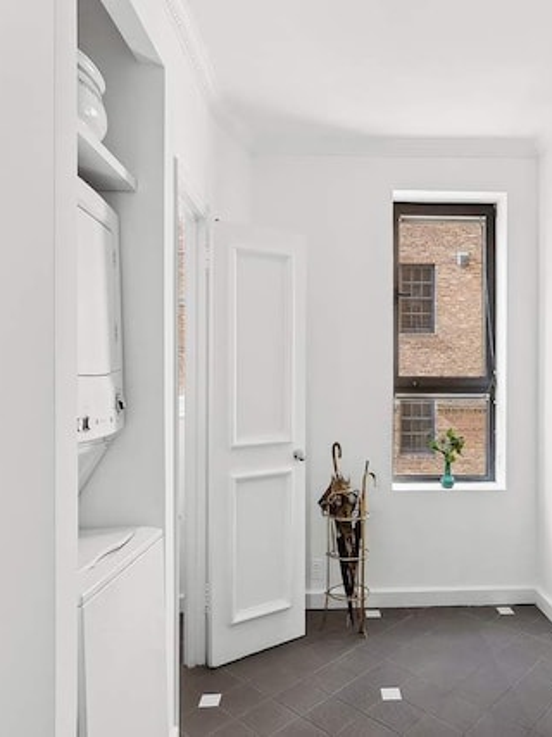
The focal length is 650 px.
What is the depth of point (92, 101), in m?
1.648
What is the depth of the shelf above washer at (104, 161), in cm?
180.7
